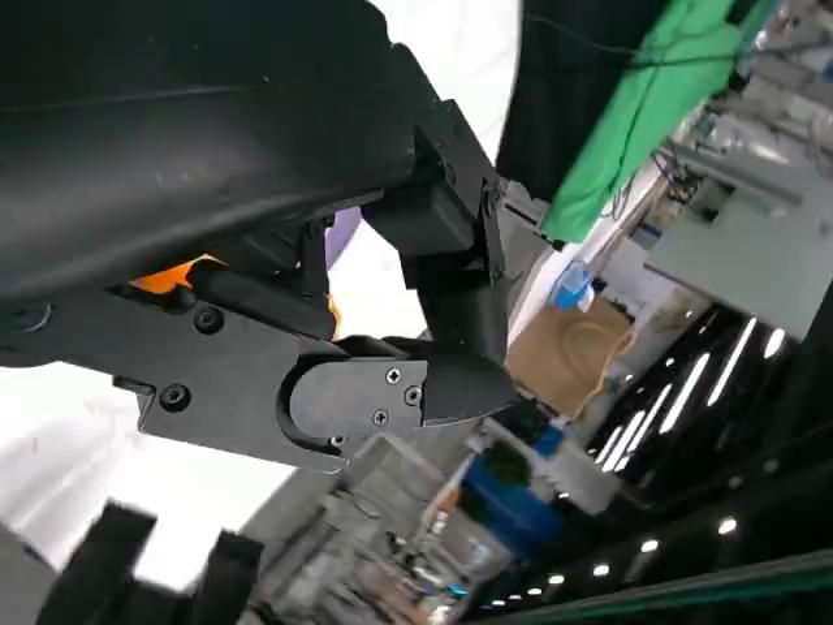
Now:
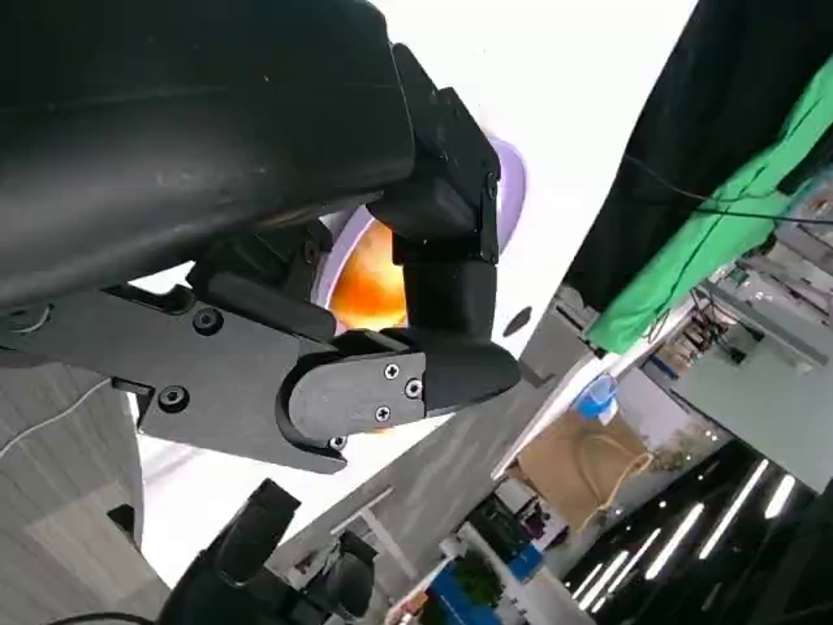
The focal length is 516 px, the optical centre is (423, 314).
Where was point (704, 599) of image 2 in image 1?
[717, 440]
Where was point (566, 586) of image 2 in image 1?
[590, 453]
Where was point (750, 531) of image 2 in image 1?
[752, 372]
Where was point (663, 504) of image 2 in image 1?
[670, 361]
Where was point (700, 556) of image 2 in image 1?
[710, 402]
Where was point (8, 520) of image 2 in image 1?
hidden
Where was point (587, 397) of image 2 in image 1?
[562, 288]
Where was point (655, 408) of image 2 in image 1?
[649, 272]
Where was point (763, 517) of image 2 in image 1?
[762, 357]
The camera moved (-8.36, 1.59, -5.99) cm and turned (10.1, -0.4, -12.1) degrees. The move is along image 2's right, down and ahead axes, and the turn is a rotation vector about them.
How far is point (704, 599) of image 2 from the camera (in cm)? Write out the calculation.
Same point in image 1: (717, 440)
Lens distortion: small
Without the rotation = (717, 440) rotated by (-10.1, 0.4, 12.1) degrees = (698, 608)
Disparity in y = 608 - 599 = 9 px, too small to triangulate
Depth by eye ≈ 432.1 cm
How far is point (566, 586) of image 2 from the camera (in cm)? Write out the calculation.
Same point in image 1: (590, 453)
Lens distortion: small
Without the rotation = (590, 453) rotated by (-10.1, 0.4, 12.1) degrees = (561, 592)
Disparity in y = 592 - 586 = 6 px, too small to triangulate
Depth by eye ≈ 580.6 cm
